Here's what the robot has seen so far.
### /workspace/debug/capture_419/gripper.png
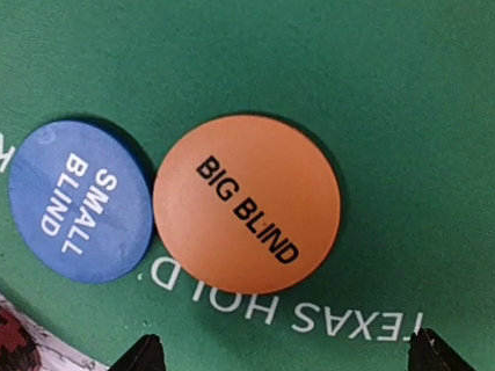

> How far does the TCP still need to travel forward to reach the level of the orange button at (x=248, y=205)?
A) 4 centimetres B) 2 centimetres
B
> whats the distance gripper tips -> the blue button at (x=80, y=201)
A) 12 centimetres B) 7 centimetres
B
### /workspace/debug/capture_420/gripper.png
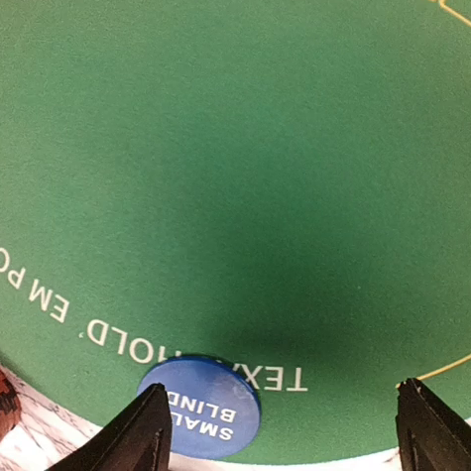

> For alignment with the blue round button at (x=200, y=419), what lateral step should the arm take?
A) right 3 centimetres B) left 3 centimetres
B
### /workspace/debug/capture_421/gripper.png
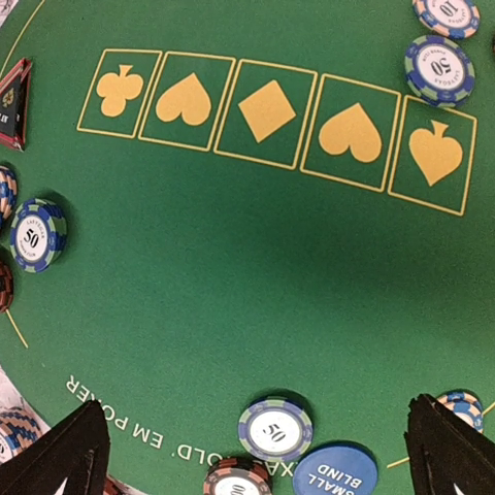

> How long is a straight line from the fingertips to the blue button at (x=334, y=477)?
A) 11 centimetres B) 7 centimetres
A
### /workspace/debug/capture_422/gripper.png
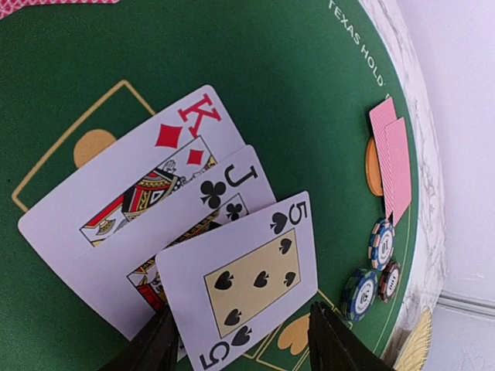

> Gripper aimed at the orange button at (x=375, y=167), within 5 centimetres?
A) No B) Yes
A
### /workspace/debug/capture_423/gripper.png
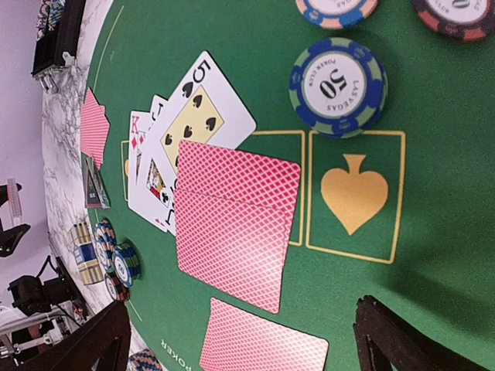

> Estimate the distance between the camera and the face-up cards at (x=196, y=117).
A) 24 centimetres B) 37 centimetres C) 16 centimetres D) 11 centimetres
C
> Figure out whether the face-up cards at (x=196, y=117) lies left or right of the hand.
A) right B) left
B
